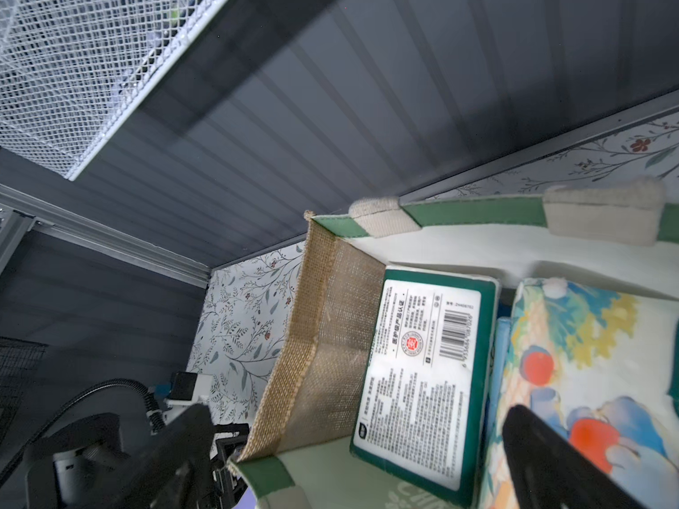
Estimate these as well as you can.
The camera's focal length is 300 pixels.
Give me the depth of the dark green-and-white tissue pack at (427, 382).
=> 0.210 m.
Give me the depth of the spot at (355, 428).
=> 0.228 m.
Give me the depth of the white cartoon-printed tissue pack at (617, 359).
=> 0.138 m.
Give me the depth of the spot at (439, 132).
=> 0.381 m.
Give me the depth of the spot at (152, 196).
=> 0.590 m.
